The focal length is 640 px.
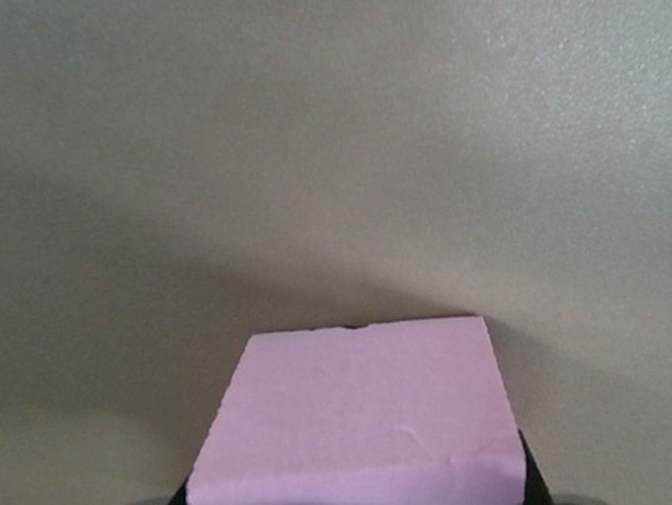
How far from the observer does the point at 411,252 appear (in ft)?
0.53

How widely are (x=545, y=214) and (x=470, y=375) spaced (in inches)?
1.82

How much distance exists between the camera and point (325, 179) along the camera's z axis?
0.514 feet

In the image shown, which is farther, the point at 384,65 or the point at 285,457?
the point at 384,65

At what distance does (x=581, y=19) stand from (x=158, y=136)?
10.3 cm

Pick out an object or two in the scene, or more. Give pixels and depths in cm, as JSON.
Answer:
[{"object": "pink block", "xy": [361, 424], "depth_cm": 12.5}]

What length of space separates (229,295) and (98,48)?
0.07m

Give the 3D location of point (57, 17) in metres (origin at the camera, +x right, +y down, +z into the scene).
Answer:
(-0.062, -0.053, 0.148)

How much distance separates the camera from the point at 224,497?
0.382ft

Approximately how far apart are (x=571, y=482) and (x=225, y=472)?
0.11m

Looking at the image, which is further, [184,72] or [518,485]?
[184,72]

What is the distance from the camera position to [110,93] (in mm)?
153

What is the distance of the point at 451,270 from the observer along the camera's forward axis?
0.16 metres

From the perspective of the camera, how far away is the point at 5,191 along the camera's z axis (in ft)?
0.54

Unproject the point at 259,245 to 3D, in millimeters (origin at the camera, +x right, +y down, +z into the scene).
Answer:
(-19, -2, 164)

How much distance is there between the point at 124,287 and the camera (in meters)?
0.17

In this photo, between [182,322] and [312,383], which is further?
[182,322]

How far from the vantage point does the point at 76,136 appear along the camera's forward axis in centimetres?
15.7
